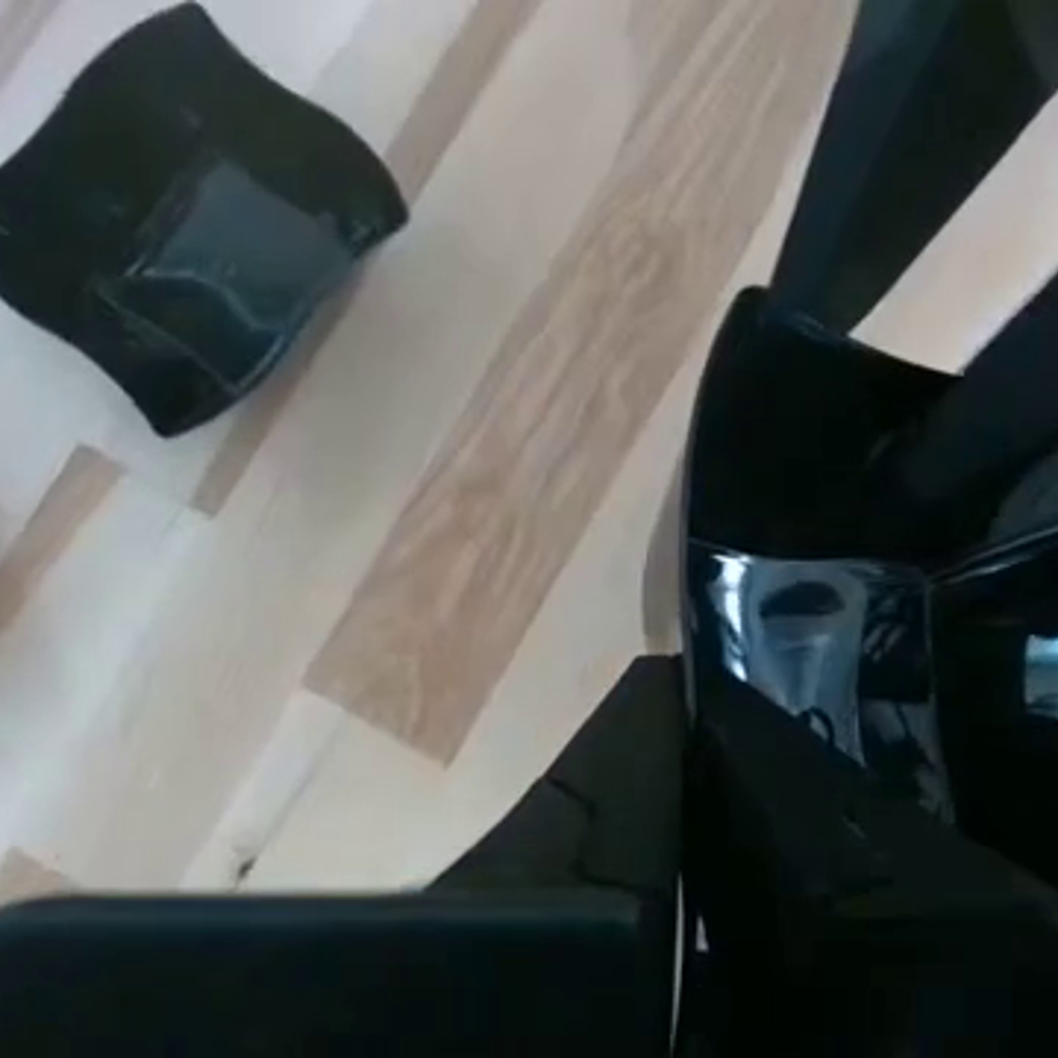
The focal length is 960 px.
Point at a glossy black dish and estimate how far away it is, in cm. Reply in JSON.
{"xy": [180, 218], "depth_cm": 26.8}
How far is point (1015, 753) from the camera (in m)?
0.128
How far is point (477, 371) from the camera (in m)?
0.269
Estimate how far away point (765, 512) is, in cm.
11.6
